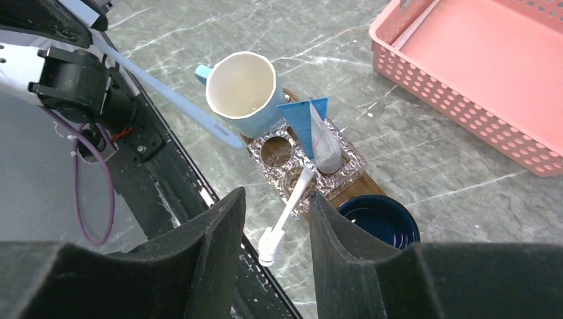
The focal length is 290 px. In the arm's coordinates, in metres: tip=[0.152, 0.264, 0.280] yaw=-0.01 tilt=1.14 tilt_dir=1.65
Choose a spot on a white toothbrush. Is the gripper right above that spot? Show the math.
White toothbrush: at (293, 200)
Spot straight below the gripper: (323, 220)
Gap right in the picture ~ -0.020 m
Gap up in the picture ~ 0.016 m
Picture right, in the arm's axes = (cos(yaw), sin(yaw)) = (cos(-0.01), sin(-0.01)) = (1.000, -0.010)
Picture up, in the arm's axes = (-sin(yaw), cos(yaw)) = (0.010, 1.000)
Move = gap right * picture right + gap up * picture up = -0.020 * (1.000, -0.010) + 0.016 * (0.010, 1.000) = (-0.020, 0.016) m
Target = tip + move = (0.152, 0.264) + (-0.020, 0.016) = (0.132, 0.280) m
Length of the move = sqrt((-0.020)**2 + 0.016**2) = 0.026 m
Lined up (within 0.02 m)? 0.026 >= 0.02, so no
